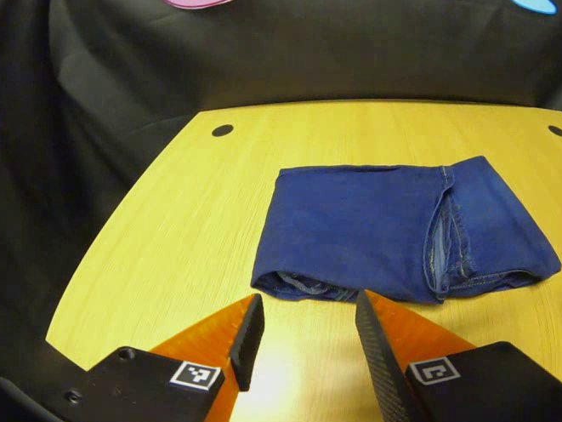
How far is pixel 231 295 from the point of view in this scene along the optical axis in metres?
0.300

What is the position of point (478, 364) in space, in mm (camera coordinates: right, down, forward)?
(58, 57, 54)

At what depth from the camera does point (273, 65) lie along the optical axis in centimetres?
50.0

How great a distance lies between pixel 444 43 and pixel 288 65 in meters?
0.339

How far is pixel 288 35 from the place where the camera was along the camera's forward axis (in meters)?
0.430

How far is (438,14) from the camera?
320 millimetres

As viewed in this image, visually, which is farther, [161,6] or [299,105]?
[299,105]

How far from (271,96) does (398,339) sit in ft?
1.956

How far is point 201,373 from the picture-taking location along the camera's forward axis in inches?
2.64

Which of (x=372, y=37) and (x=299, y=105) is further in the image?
(x=299, y=105)

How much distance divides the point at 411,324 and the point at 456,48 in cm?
58.5

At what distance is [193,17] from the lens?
397mm

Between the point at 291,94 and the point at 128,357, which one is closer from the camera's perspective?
the point at 128,357

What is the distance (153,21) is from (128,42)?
9.1cm

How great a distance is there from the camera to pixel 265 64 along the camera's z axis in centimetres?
49.7

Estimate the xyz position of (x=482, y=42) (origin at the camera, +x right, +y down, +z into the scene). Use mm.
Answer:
(406, -382, 333)

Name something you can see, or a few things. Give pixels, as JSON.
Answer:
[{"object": "wooden table", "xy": [187, 217]}, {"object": "jeans", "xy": [399, 230]}]

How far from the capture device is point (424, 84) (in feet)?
1.538
